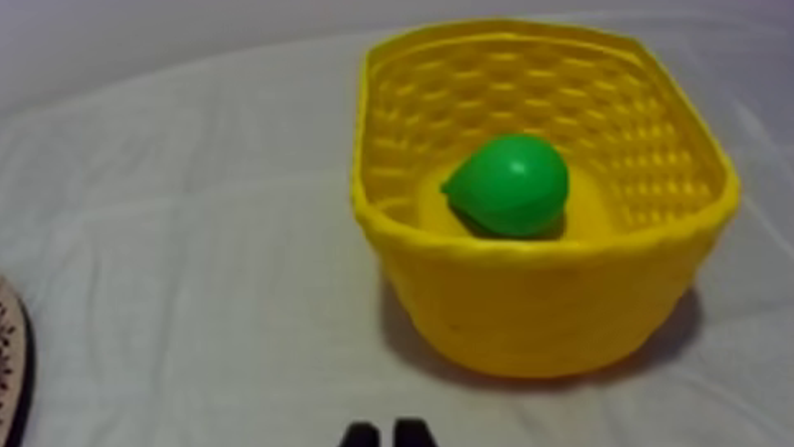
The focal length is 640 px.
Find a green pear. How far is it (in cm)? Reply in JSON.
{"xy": [509, 182], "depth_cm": 36.2}
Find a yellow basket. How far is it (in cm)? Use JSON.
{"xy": [547, 320], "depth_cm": 27.1}
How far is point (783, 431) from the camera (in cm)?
28.6
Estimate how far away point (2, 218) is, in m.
0.44
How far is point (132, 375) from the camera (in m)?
0.33
